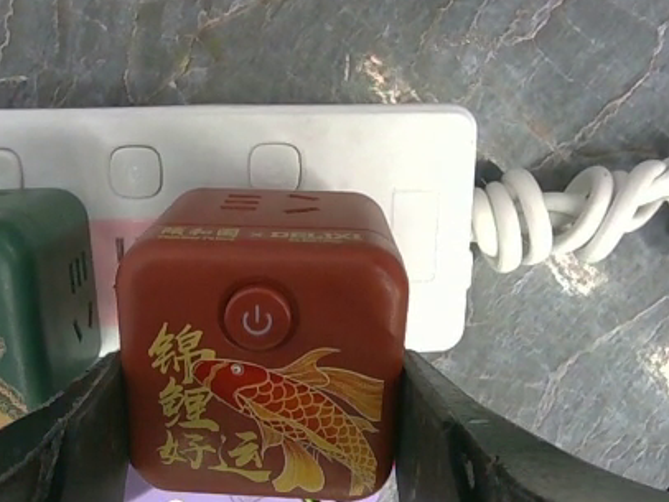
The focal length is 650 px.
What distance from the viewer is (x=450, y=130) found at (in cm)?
19.8

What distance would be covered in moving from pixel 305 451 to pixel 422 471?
0.02 meters

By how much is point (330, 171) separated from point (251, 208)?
0.174 ft

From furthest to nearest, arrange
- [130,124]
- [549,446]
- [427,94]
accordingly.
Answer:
1. [427,94]
2. [130,124]
3. [549,446]

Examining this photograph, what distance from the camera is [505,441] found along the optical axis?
0.10 metres

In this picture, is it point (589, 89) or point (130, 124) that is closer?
point (130, 124)

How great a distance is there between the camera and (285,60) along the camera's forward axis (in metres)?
0.22

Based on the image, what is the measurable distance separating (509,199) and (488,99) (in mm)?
40

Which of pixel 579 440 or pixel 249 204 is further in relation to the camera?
pixel 579 440

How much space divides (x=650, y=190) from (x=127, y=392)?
172mm

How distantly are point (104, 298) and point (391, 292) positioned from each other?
4.30 inches

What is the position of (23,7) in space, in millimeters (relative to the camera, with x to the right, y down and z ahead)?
(-100, -79, 203)

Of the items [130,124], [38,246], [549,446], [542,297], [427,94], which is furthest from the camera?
[542,297]

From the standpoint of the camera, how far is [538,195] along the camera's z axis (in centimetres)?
20.7

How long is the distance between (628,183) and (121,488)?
0.17 meters

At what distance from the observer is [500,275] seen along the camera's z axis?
0.794 feet

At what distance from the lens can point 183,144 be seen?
7.45 inches

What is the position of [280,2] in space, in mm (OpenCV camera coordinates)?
(-18, -80, 213)

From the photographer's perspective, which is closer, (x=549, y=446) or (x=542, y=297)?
(x=549, y=446)

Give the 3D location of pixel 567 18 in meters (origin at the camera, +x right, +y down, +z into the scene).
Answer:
(0.077, -0.077, 0.226)

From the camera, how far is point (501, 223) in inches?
8.22

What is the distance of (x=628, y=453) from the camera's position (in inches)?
10.43

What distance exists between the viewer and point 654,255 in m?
0.25
